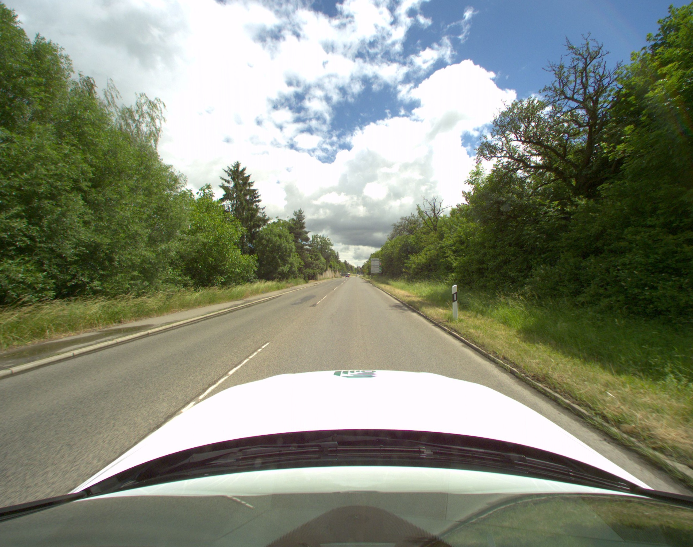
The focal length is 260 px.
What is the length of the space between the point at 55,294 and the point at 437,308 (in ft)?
40.7

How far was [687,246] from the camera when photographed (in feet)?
18.5

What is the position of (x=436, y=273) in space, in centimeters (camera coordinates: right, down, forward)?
(759, 17, 2304)

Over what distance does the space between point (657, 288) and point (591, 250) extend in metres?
3.74

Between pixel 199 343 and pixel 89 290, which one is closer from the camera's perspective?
pixel 199 343

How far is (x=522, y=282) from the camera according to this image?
33.0 ft

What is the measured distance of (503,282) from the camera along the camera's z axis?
36.0 feet

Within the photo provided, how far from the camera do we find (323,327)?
7.41m

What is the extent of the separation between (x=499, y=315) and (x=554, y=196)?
296 inches

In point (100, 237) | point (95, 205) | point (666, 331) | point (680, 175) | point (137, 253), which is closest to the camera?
point (666, 331)

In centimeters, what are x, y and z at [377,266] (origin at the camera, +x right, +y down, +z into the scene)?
(609, -114, 6092)

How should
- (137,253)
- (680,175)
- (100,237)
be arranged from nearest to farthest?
1. (680,175)
2. (100,237)
3. (137,253)

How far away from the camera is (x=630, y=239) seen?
6.12 metres

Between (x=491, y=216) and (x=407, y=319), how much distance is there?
604cm

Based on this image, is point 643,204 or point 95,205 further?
point 95,205

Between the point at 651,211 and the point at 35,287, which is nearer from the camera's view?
the point at 651,211

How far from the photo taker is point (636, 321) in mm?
5868

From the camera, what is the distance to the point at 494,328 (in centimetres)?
664

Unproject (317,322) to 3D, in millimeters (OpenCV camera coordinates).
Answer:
(-1078, 1570, 8158)

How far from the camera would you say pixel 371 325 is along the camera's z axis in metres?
7.65

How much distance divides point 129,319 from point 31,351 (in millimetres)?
2952

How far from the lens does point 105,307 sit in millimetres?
8893

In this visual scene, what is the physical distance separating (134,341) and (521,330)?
10413mm
